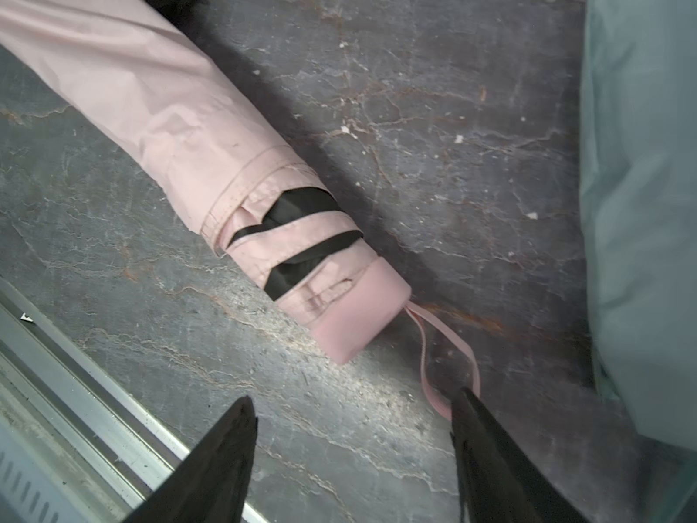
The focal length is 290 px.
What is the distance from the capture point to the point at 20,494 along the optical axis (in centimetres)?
22.4

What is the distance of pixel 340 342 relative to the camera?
0.470 ft

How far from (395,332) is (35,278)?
27.7cm

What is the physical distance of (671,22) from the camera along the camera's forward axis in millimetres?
106

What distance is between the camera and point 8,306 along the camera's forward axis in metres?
0.234

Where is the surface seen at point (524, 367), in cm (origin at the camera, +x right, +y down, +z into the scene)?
(9.0, 5.0, 15.0)

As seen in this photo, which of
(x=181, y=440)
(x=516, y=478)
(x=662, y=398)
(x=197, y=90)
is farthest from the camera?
(x=181, y=440)

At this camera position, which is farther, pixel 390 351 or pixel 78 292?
pixel 78 292

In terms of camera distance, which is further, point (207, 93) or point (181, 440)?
point (181, 440)

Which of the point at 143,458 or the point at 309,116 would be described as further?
the point at 143,458

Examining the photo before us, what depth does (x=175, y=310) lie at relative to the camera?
0.648 feet

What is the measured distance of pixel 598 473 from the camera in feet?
0.467

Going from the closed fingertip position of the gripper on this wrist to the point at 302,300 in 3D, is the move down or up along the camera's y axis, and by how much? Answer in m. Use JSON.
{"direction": "up", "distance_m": 0.031}

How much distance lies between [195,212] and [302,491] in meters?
0.160

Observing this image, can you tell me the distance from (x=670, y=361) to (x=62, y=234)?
0.359 metres

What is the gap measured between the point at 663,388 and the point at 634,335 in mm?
19

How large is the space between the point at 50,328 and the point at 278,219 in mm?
222

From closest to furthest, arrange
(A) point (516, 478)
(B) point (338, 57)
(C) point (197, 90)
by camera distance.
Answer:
(A) point (516, 478) < (C) point (197, 90) < (B) point (338, 57)

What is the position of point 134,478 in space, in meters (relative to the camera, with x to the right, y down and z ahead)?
(-0.147, 0.139, 0.205)

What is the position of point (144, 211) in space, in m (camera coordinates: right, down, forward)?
(-0.143, -0.033, 0.205)

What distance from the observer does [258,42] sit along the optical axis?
0.613 feet

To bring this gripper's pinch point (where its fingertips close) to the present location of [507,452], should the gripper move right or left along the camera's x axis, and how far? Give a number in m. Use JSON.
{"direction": "right", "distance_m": 0.039}

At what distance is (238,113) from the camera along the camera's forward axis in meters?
0.141

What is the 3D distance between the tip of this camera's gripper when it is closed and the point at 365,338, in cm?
4.9

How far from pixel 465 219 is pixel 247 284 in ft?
0.443

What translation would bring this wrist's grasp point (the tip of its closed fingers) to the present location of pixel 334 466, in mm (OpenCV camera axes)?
(-9, 62, 75)

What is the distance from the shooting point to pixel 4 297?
23.5 centimetres
